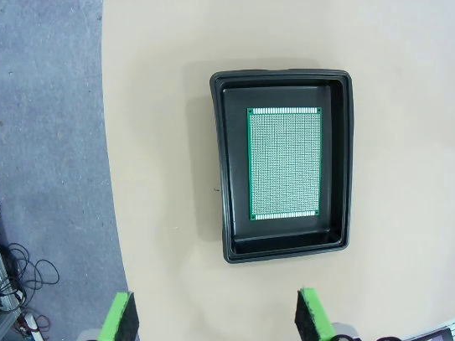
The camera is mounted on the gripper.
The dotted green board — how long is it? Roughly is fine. 12 cm
